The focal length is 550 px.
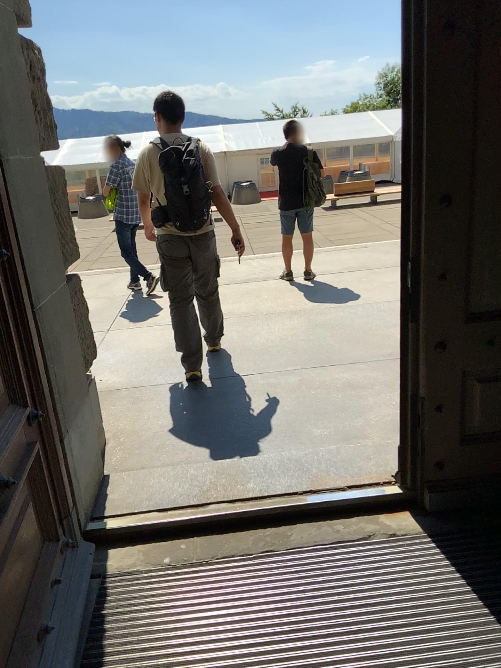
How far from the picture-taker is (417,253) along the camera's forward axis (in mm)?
1928

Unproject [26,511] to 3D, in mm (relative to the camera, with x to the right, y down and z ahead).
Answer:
(-650, 538, 1613)

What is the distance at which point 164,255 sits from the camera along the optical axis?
11.9 ft

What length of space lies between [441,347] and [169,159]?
1972 millimetres

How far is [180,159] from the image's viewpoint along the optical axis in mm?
3236

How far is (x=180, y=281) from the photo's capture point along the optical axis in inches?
142

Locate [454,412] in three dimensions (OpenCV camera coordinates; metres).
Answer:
(0.79, 0.33, 2.13)

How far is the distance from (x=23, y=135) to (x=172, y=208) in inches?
59.1

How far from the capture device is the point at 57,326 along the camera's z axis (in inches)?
84.0

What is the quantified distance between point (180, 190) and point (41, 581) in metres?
2.29

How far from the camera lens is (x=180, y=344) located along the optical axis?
11.8ft

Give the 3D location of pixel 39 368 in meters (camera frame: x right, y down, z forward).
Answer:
(-0.65, 0.13, 1.72)

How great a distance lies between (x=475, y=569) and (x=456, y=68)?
5.49 feet

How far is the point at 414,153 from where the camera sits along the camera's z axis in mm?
1840

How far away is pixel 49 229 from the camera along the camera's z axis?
219cm

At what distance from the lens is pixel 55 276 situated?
216 centimetres

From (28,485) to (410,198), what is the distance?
154 cm
